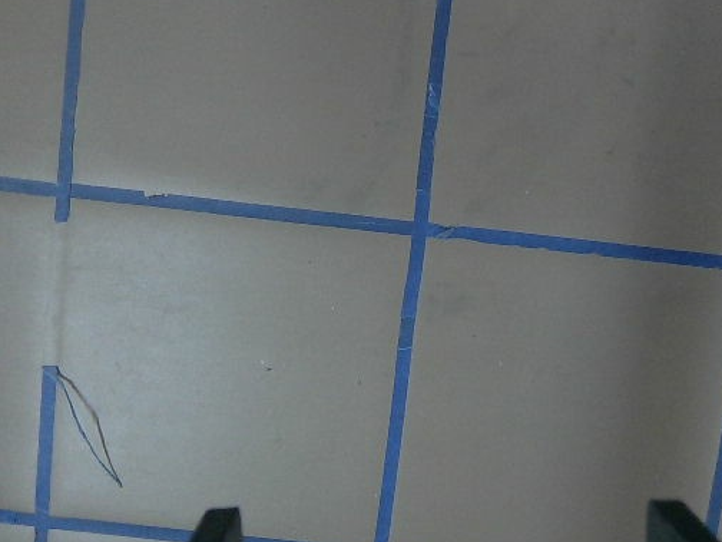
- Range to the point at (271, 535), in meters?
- Seen from the camera, the point at (271, 535) lies at a depth of 0.487 meters.
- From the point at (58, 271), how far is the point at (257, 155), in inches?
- Taking depth into account, the point at (58, 271) and the point at (257, 155) are 6.4 inches apart.
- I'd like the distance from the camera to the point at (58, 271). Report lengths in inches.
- From the viewpoint of this photo, the point at (58, 271) is 18.7 inches away.
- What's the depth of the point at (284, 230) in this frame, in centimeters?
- Looking through the camera, the point at (284, 230) is about 46.7 centimeters away.
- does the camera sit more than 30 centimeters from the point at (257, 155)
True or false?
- True.
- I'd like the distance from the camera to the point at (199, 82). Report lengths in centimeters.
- The camera is separated from the point at (199, 82) by 46.0 centimeters.
